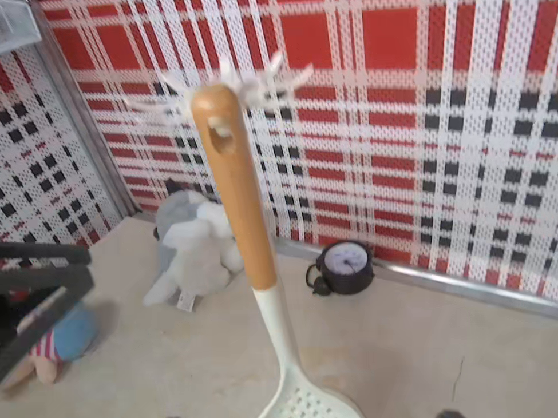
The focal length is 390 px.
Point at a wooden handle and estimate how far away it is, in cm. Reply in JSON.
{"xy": [217, 112], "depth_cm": 17.3}
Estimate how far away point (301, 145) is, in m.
0.642
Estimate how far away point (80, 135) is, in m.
0.814
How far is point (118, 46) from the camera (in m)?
0.665
